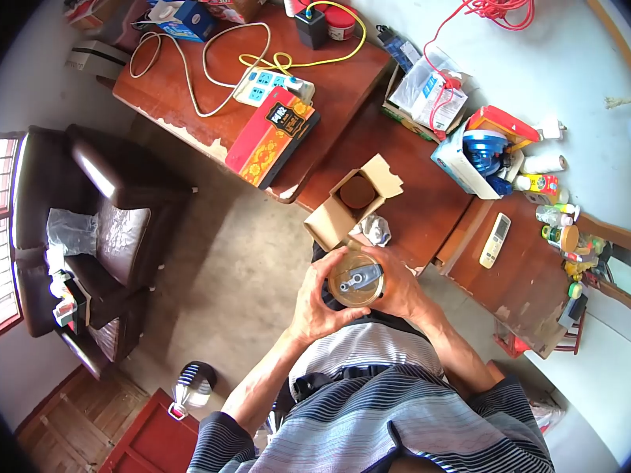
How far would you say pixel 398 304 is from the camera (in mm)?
383

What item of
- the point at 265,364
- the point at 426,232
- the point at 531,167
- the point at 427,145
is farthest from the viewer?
the point at 426,232

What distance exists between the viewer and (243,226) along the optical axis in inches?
53.00

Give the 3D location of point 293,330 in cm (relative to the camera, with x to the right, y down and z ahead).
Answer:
(-3.7, 15.4, 37.8)

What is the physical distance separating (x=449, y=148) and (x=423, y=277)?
1.039 meters

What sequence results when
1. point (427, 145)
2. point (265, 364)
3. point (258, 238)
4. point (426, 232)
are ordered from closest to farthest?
point (265, 364)
point (427, 145)
point (426, 232)
point (258, 238)

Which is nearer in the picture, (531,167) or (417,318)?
(417,318)

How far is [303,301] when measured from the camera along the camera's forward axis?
36.1cm

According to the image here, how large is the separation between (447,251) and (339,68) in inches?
24.39

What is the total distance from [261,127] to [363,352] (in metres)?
0.499

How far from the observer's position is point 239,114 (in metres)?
0.543

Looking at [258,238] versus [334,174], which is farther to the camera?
[258,238]

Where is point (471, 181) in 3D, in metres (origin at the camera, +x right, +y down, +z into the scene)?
(0.401, -0.143, 0.521)

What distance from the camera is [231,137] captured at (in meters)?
0.562

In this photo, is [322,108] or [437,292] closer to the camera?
[322,108]

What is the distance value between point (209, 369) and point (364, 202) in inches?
63.77

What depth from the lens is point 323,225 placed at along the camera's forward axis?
540mm

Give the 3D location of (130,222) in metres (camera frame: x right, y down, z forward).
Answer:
(-0.871, -0.067, 0.896)

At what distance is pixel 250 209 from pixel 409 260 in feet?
3.053

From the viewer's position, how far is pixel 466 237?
564 millimetres

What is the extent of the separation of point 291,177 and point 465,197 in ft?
1.766

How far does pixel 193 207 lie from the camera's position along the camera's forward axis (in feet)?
4.347

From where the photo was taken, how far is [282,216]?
1310mm
